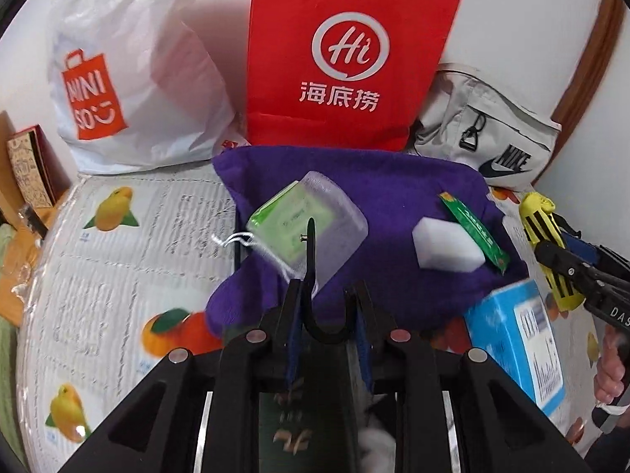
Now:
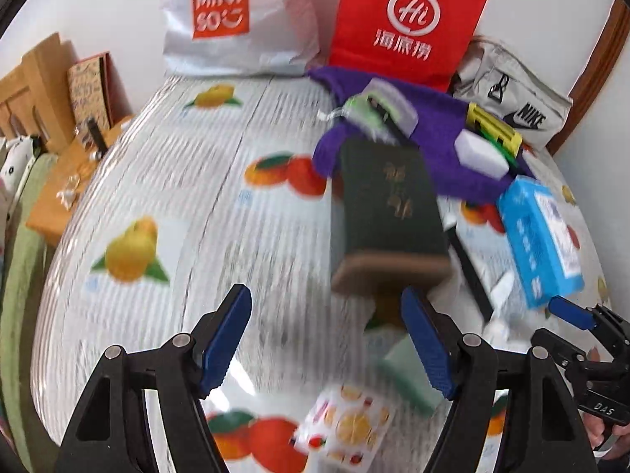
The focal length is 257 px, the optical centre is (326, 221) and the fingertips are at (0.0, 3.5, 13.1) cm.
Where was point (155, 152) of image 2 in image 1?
[62, 298]
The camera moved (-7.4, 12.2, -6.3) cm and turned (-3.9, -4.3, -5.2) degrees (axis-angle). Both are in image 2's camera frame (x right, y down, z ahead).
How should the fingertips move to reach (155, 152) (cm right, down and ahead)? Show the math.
Same point in image 1: (62, 298)
Lens distortion: too large to triangulate
Depth by eye: about 23.7 cm
Right of the camera: about -19.4 cm
Down from the camera: about -7.9 cm
From the fingertips = (right, down, depth) - fingertips = (-19.4, -7.9, 23.7) - (0.0, 3.5, 13.1) = (-19.4, -11.4, 10.6) cm
If I closed now, would that point be between the fingertips? no
